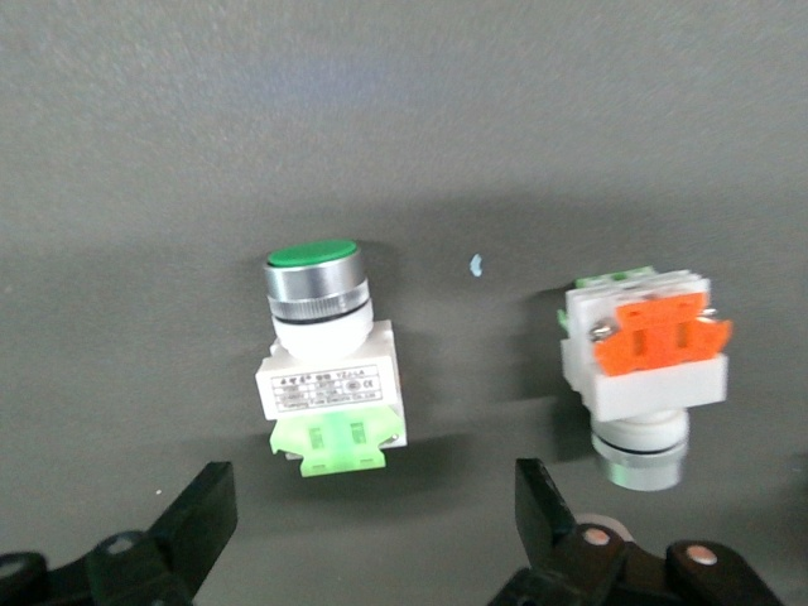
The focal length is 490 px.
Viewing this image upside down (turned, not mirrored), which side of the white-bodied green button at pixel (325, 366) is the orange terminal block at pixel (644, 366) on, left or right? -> Left.
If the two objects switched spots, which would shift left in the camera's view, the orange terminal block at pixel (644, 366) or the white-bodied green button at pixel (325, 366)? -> The orange terminal block.
